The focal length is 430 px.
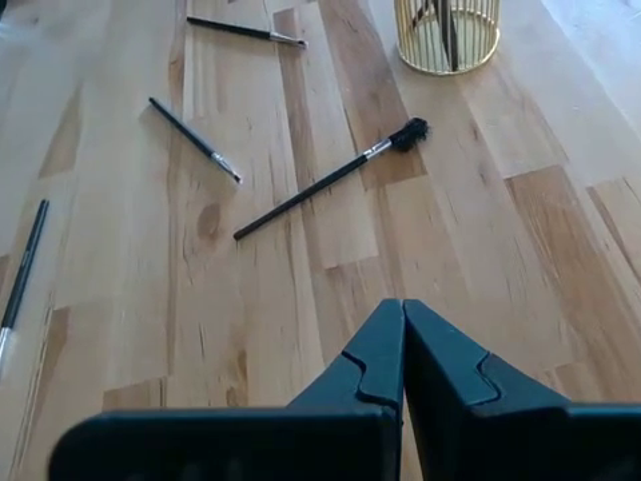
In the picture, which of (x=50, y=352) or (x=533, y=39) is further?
(x=533, y=39)

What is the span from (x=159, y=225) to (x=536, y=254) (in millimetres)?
249

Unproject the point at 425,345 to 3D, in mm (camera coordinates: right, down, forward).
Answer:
(19, 19, 78)

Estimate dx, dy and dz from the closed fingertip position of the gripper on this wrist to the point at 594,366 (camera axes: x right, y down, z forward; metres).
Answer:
(0.112, 0.043, 0.091)

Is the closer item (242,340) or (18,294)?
(242,340)

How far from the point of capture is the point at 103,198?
34.3 centimetres

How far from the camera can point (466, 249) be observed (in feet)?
0.807

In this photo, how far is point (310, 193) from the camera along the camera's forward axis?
0.960 feet

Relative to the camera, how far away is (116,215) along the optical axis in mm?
331

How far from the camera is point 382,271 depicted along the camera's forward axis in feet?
0.832

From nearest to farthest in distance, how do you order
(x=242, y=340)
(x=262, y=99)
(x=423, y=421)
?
(x=423, y=421)
(x=242, y=340)
(x=262, y=99)

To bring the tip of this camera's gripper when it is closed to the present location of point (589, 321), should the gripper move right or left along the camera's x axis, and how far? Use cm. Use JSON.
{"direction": "right", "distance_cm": 11.7}

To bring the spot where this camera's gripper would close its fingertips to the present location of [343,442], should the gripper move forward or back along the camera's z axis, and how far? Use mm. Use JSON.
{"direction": "back", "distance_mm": 73}

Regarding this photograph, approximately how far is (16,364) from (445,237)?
0.277 metres

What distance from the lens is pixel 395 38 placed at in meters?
0.355

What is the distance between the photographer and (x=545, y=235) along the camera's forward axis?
0.779 feet

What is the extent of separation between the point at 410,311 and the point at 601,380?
6.31 inches

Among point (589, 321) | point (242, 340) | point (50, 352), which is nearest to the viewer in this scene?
point (589, 321)

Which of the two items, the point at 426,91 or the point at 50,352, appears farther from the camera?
the point at 426,91

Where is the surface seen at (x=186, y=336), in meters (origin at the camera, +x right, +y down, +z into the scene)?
(-0.079, 0.057, 0.267)

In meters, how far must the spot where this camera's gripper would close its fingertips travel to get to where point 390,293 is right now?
0.140

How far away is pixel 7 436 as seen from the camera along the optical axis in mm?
264

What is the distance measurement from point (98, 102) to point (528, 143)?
0.366 m

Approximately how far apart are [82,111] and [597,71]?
42.3 cm

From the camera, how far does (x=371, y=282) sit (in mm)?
252

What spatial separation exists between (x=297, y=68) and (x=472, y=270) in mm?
229

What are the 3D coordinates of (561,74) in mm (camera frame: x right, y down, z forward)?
(172, -119, 292)
